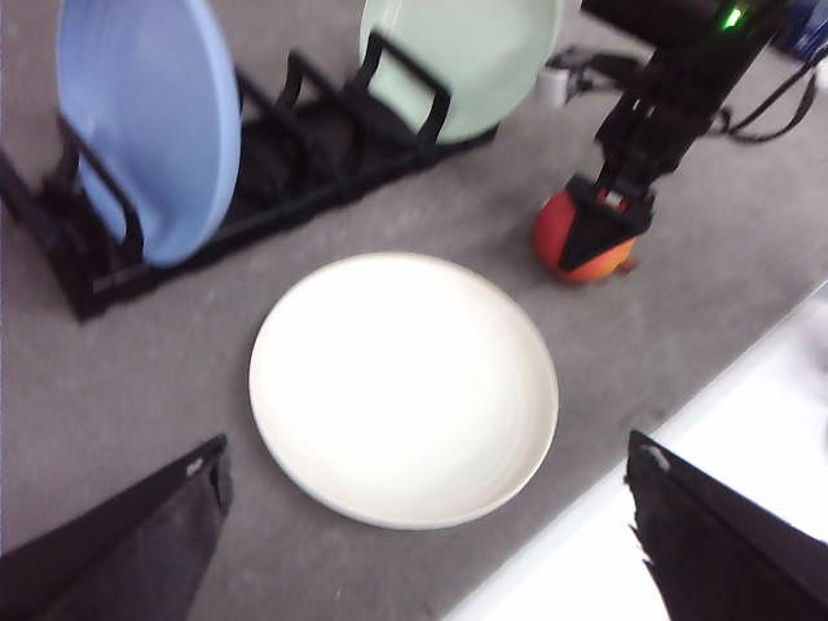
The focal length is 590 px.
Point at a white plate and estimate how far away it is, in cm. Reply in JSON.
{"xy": [400, 388], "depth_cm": 40.8}
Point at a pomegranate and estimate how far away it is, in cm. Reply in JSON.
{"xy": [553, 230], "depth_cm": 47.2}
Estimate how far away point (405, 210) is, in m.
0.515
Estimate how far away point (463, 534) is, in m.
0.367
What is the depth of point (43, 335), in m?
0.384
